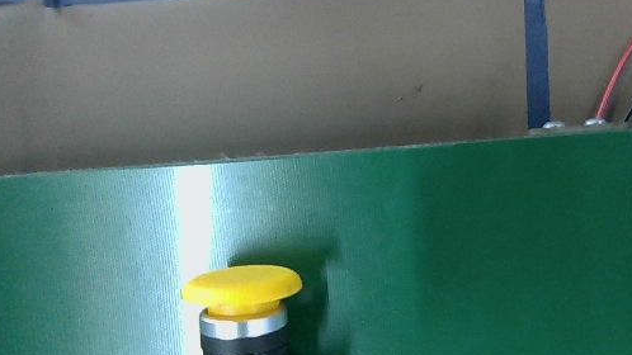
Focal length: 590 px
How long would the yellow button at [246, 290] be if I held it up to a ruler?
Approximately 3.9 cm.
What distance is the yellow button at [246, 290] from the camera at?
Approximately 19.6 cm.
